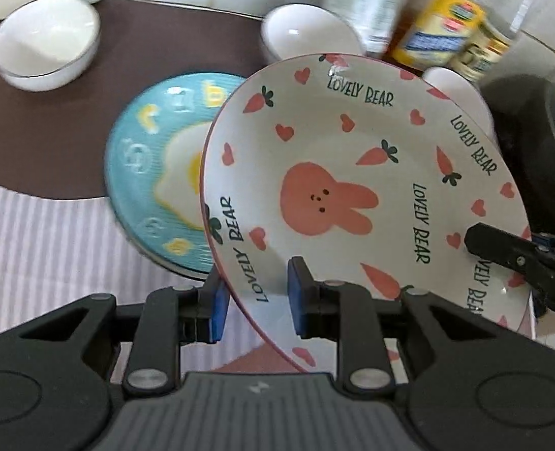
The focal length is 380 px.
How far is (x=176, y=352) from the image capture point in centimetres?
7.3

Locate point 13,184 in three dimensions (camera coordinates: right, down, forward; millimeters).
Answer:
(-249, -35, 294)

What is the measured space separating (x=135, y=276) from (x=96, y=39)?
24.2cm

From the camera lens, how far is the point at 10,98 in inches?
12.30

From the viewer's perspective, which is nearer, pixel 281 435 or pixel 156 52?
pixel 281 435

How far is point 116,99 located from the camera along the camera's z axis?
352 mm

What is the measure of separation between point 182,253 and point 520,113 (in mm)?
570

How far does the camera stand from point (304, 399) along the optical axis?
61 mm

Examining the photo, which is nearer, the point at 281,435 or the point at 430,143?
the point at 281,435

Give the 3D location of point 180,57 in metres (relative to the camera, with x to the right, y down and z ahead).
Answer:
(-0.110, -0.190, 0.390)

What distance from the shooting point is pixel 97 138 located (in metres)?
0.335

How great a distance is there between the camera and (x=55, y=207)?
0.304 meters

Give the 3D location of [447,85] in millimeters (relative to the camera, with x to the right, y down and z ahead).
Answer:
(231, -183, 447)

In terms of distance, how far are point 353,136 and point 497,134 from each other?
48.5cm

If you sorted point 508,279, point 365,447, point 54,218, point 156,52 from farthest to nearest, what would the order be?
point 156,52
point 54,218
point 508,279
point 365,447

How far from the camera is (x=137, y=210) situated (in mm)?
298

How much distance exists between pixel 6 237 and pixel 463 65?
1.916ft

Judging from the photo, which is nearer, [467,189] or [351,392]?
[351,392]

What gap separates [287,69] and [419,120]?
9.4cm

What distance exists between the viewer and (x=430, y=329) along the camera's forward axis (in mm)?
81

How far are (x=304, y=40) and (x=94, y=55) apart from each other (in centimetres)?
25.1

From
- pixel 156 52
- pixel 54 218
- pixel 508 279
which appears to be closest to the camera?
pixel 508 279

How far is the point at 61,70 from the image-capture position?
294 millimetres
